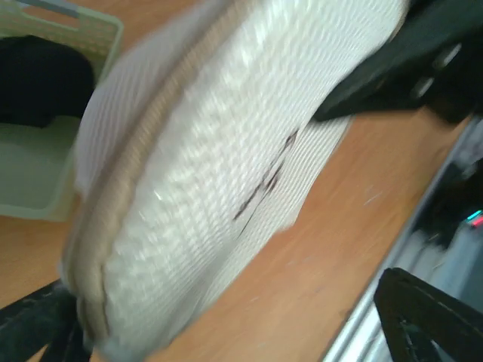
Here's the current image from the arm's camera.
Seen from the camera, the basket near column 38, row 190 lies at a depth of 37.8 cm.
In the photo, the basket is found to the left of the gripper.
